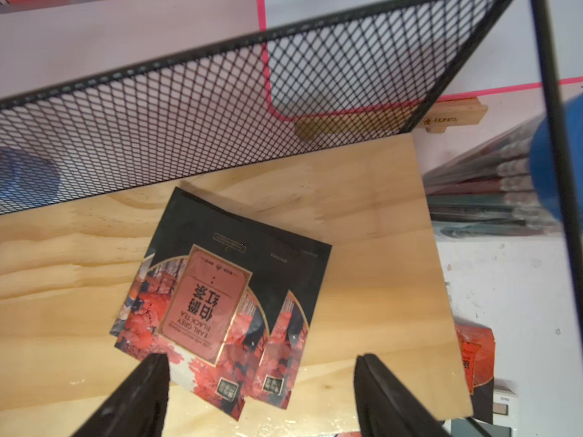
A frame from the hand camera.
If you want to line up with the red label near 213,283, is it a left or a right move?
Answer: I'm going with left.
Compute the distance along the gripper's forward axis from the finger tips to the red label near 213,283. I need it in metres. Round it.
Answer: 0.06 metres.
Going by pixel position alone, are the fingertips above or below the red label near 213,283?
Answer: The fingertips appear below the red label near 213,283 in the photo.
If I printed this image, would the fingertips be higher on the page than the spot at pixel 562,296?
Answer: No.
